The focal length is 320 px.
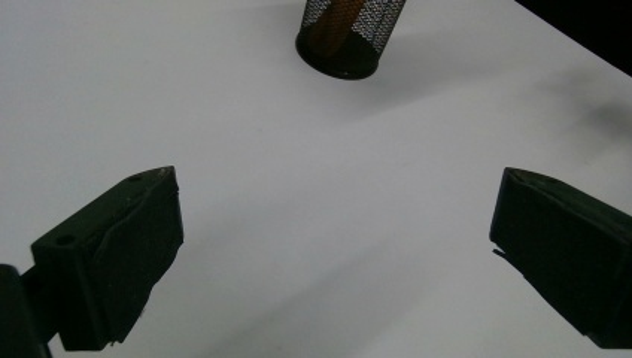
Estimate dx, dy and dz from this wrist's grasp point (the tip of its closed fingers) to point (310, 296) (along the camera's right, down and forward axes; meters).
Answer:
(-0.013, 0.060, 0.060)

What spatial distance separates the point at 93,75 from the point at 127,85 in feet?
0.079

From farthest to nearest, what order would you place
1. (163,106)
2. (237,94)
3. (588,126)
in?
1. (588,126)
2. (237,94)
3. (163,106)

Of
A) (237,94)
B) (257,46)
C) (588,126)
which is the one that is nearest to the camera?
(237,94)

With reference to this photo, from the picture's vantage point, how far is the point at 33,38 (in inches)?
9.03

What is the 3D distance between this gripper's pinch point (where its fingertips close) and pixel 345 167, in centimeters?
12.1

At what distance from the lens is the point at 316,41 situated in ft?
0.910

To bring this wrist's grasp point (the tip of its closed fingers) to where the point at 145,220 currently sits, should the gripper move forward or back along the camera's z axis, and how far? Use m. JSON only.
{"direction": "back", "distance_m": 0.039}

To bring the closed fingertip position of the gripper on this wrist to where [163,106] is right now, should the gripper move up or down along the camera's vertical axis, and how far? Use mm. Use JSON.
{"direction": "up", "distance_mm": 52}

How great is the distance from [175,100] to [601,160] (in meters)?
0.397

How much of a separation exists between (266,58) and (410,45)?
175 millimetres

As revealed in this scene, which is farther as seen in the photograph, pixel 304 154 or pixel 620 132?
pixel 620 132

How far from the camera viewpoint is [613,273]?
0.061 m

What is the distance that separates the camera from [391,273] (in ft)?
0.627

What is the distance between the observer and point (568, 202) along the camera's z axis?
72 millimetres

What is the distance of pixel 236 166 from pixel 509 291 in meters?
0.192

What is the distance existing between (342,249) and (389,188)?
0.208ft

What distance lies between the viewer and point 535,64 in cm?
41.4

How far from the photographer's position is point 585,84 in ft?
1.369

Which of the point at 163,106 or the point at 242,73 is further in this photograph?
the point at 242,73

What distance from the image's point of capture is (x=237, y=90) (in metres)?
0.251

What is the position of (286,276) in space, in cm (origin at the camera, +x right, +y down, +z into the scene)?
(-1.6, 5.3, 17.5)

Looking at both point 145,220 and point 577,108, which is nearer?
point 145,220

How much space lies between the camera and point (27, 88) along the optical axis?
0.665 feet

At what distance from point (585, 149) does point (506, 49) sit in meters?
0.168

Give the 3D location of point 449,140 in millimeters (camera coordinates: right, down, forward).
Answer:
(115, -33, 279)

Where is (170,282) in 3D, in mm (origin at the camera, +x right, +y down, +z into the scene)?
(-71, 51, 158)
